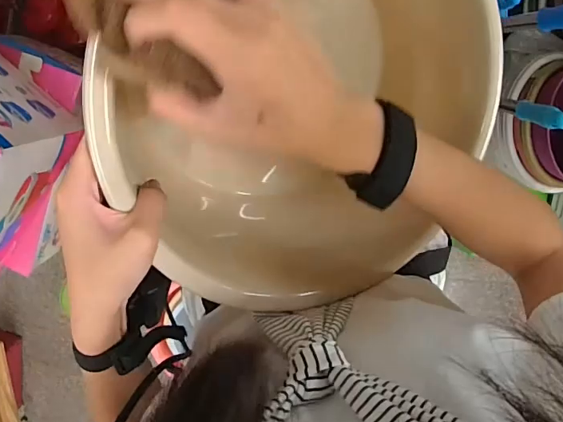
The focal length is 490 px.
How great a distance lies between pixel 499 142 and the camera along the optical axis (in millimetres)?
888

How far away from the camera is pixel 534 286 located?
0.324 m

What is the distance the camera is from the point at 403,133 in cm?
28.5

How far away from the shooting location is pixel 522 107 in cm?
53.4

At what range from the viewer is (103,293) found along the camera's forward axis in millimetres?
288

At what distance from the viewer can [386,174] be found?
0.932 ft

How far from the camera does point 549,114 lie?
1.538 feet
